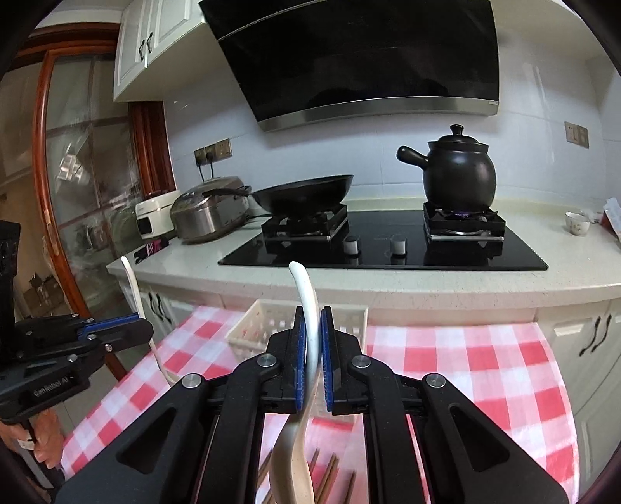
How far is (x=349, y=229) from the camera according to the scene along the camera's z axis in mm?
694

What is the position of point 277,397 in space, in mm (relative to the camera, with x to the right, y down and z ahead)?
(-11, 44, 65)

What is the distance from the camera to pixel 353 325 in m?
0.263

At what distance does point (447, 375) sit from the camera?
11.48 inches

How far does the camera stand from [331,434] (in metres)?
0.249

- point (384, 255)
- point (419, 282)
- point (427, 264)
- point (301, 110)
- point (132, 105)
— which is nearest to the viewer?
point (419, 282)

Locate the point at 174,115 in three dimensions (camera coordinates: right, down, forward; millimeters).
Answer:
(-806, -826, 1058)

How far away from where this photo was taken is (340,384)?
2.84 inches

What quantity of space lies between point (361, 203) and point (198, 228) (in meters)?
0.630

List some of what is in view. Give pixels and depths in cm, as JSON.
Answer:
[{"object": "white slotted plastic basket", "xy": [264, 321], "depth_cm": 31.4}]

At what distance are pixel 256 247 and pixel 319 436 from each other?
0.528 metres

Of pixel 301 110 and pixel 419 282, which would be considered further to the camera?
pixel 301 110

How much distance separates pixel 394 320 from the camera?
1.368 ft

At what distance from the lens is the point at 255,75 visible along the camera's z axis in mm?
649

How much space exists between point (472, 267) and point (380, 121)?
65.9 cm

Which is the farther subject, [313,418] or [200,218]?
[200,218]

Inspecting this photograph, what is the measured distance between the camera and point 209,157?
3.562 ft

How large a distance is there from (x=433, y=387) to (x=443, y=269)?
0.405 metres
